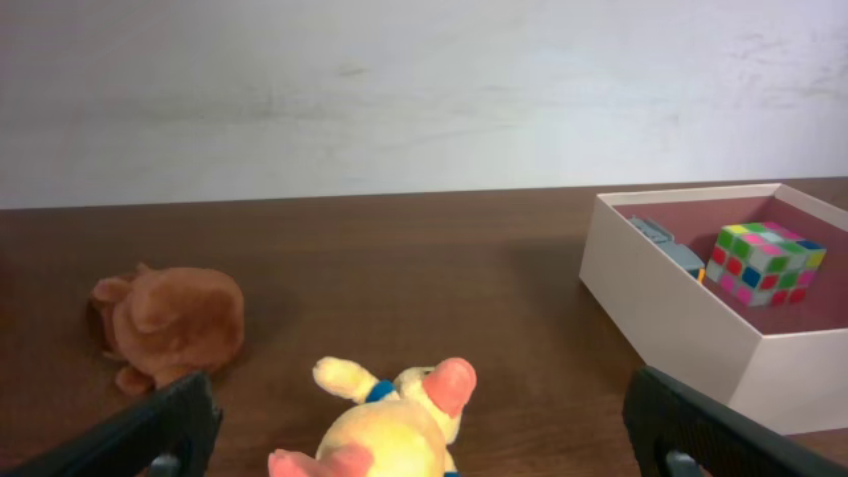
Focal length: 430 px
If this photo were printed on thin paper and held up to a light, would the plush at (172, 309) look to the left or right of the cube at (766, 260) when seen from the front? left
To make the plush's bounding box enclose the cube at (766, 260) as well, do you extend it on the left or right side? right
